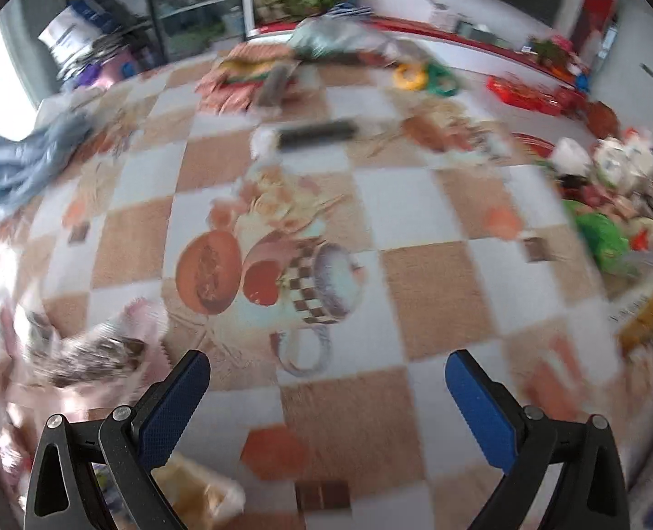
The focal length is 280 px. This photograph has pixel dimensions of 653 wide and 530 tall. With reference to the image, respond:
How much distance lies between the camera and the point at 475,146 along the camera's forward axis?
0.236 m

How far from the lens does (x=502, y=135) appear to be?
25.4 cm

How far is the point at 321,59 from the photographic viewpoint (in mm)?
281

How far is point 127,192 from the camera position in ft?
0.652

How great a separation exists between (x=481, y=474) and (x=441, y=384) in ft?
0.223

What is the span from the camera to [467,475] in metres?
0.113

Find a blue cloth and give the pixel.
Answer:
(28, 163)

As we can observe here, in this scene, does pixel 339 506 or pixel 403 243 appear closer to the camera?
pixel 339 506

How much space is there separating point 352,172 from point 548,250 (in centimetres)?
18.0

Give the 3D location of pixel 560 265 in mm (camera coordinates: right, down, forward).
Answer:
(198, -1, 176)

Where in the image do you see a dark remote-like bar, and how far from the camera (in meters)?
(318, 133), 0.227 meters

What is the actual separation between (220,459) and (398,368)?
0.112m

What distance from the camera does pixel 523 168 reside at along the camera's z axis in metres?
0.229

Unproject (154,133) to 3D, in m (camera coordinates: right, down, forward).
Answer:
(-0.185, -0.143, 0.237)

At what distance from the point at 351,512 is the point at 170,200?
0.245 m

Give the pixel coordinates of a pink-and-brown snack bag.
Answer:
[83,359]

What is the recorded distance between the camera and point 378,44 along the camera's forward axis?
26.1cm

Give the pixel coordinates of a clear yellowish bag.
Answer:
(197, 496)

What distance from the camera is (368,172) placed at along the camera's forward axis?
209mm

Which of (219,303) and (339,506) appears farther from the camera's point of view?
(219,303)
